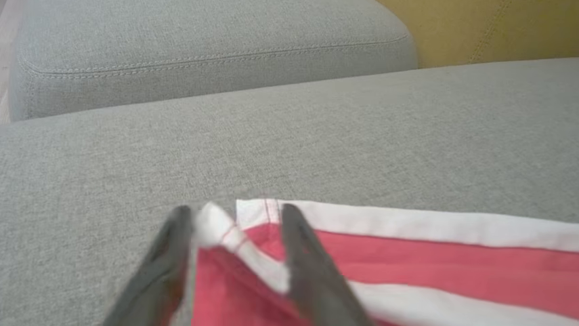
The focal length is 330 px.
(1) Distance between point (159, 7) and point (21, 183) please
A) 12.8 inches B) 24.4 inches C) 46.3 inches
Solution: A
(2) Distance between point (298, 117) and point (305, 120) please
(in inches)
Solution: 0.2 inches
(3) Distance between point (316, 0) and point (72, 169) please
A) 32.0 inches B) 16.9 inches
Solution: B
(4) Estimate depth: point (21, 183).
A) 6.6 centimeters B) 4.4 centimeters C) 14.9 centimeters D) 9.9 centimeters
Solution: C
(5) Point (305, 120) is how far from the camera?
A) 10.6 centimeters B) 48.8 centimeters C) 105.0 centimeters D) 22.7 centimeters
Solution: D
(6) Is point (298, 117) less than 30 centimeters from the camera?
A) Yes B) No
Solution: A
